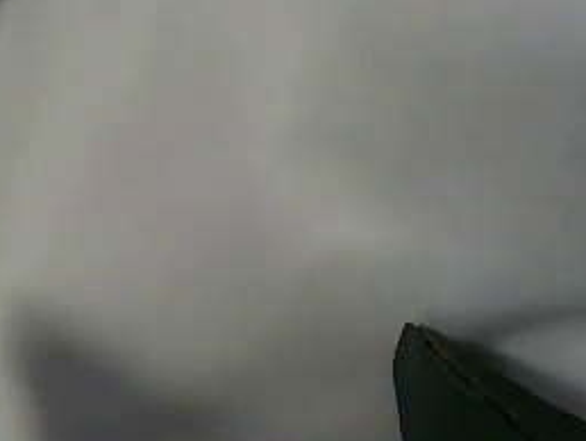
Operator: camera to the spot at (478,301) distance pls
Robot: It's roughly 15.3cm from the lens.
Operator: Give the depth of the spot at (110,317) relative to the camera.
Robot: It's about 20.9cm away.
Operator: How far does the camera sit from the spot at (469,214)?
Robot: About 15.4cm.
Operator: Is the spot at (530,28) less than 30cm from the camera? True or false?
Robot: True
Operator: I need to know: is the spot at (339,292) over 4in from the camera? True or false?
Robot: True
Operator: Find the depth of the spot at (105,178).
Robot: Looks like 20.9cm.
